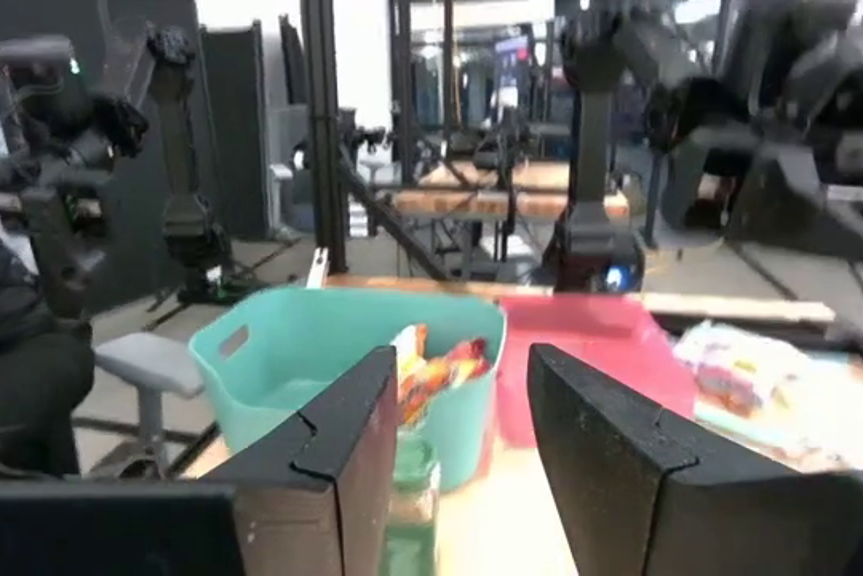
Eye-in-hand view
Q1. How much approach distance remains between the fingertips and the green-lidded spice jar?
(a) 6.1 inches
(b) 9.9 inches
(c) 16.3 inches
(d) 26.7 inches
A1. a

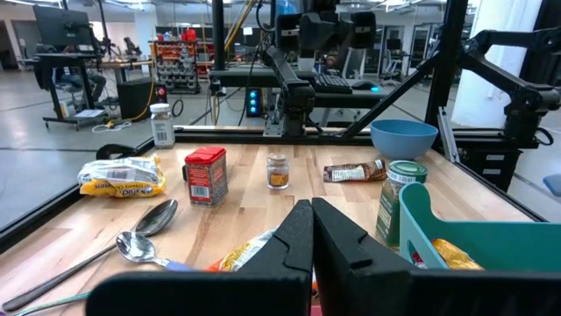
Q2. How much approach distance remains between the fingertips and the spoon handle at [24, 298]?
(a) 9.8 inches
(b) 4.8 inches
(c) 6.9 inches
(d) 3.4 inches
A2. b

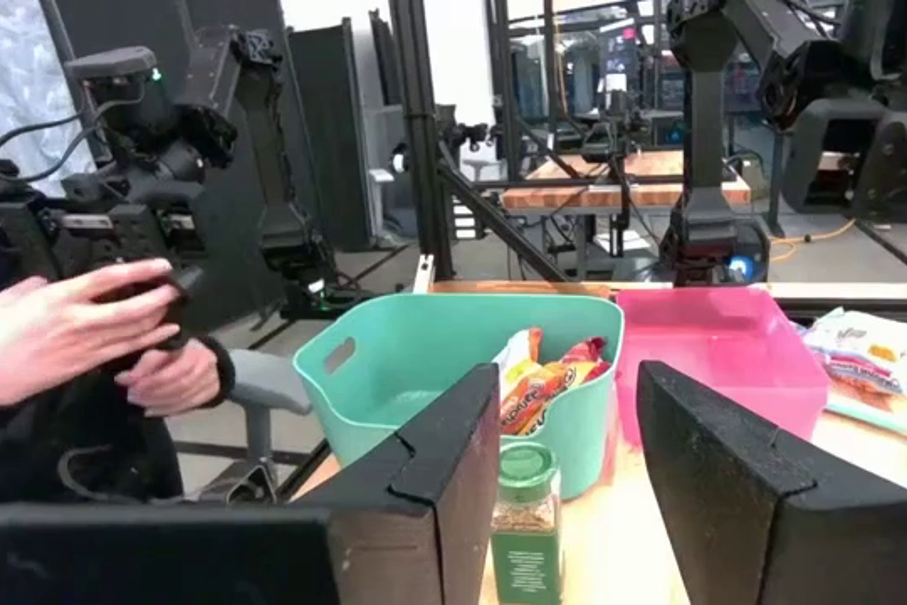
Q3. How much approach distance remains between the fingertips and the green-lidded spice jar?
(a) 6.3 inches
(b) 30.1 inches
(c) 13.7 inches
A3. a

